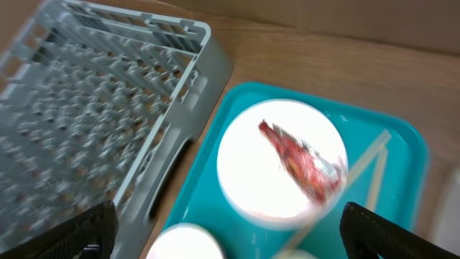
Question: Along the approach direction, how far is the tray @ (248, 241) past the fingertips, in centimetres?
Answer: 16.4 centimetres

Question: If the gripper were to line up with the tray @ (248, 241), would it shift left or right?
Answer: Right

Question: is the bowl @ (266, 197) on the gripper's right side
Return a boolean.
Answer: True

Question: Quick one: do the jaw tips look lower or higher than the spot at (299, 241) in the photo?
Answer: Higher

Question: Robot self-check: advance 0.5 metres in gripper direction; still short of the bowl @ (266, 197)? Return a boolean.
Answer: False

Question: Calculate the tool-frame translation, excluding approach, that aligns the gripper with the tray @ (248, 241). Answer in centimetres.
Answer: Right 2.8 centimetres, then down 21.4 centimetres

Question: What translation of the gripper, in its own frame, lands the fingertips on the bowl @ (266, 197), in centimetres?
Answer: Right 5.5 centimetres, then down 16.3 centimetres, then forward 19.8 centimetres

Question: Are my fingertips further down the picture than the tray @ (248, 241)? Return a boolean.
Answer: False

